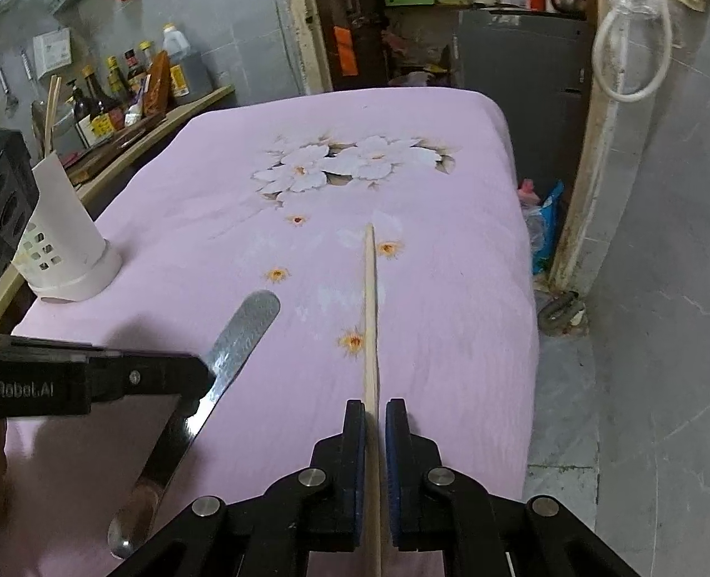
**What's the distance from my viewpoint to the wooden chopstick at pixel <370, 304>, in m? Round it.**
0.17

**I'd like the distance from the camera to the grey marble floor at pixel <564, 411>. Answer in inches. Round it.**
30

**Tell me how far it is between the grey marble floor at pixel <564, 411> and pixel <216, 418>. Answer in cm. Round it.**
94

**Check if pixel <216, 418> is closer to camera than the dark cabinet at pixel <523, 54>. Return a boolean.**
true

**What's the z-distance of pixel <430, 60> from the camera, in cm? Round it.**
157

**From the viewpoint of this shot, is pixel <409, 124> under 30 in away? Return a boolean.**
true

